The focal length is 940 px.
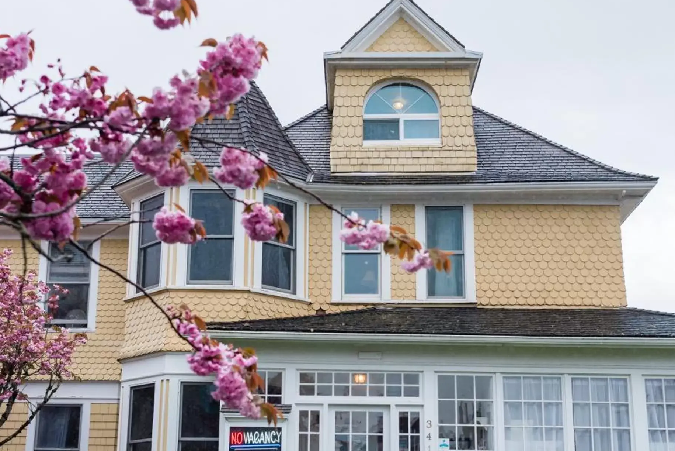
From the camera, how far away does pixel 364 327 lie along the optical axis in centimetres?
1338

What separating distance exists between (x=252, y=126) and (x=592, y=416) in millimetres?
7114

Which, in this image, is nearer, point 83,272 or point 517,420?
point 517,420

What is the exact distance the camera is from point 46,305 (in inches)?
634

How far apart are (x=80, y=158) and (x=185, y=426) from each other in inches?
361

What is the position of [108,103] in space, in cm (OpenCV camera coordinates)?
(-117, -63, 479)

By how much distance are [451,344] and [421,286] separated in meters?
2.45

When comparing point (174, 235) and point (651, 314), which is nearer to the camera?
point (174, 235)

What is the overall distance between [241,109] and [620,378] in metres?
7.45

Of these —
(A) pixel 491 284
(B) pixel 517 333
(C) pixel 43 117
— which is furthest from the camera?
(A) pixel 491 284

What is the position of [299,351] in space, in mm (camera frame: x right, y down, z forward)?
(-548, 1795, 13347)

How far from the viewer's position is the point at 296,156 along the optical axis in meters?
16.6

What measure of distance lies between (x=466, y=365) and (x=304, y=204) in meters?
4.03

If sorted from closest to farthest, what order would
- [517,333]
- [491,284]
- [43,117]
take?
[43,117] < [517,333] < [491,284]

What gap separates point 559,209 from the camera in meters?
16.1

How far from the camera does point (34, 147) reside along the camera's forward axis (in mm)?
4481

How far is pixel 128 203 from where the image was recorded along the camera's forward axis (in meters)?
16.1

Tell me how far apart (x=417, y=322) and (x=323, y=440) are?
220 cm

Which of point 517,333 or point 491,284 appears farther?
point 491,284

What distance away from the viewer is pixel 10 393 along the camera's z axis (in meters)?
14.1

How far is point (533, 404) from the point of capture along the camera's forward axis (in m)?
13.5

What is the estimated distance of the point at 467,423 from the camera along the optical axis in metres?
13.4

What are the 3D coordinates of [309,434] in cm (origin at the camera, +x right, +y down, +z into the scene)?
(-39, 296, 1320)
